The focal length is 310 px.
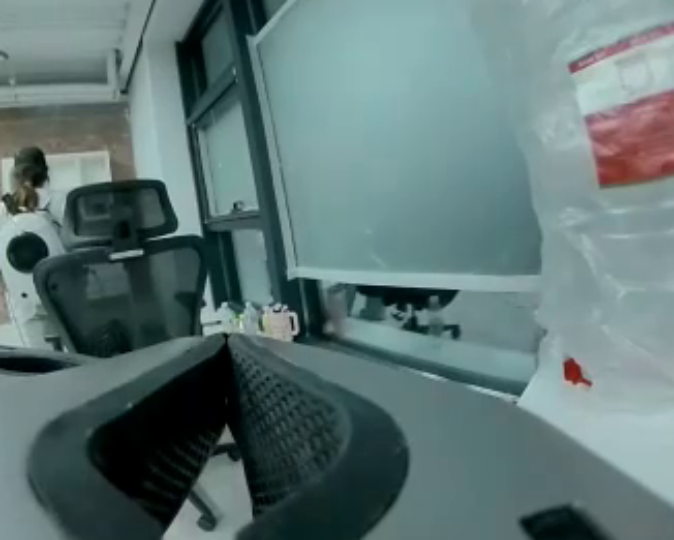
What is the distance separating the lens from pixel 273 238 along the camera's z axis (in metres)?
1.48

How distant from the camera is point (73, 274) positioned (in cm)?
62.8

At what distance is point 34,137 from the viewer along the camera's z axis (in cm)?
177.9

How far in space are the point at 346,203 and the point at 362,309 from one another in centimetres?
48.7

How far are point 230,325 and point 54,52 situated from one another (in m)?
2.80

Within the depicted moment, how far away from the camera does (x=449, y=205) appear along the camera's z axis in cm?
93.9

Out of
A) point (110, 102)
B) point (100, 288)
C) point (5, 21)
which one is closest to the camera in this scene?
point (100, 288)

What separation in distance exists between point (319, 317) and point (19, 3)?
2857 millimetres

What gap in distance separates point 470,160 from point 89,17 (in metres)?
2.74

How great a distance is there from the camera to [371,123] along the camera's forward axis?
1021mm

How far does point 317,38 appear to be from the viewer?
1027mm

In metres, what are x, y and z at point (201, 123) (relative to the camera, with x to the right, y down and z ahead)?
(-0.932, -1.037, 1.894)

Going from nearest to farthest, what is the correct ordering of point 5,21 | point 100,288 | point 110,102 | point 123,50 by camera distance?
point 100,288 < point 5,21 < point 123,50 < point 110,102

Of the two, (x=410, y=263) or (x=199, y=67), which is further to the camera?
(x=199, y=67)

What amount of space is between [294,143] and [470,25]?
854 mm

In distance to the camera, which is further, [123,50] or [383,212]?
[123,50]

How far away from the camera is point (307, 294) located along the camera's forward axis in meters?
1.62

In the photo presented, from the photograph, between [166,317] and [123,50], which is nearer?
[166,317]

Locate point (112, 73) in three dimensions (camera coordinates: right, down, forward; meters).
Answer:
(-2.046, -1.816, 2.002)

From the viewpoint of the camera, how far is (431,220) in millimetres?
995

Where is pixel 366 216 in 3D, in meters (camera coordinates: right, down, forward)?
(0.113, -0.193, 1.168)

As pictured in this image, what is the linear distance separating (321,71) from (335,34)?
6.27 inches

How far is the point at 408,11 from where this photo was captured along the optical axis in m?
0.78
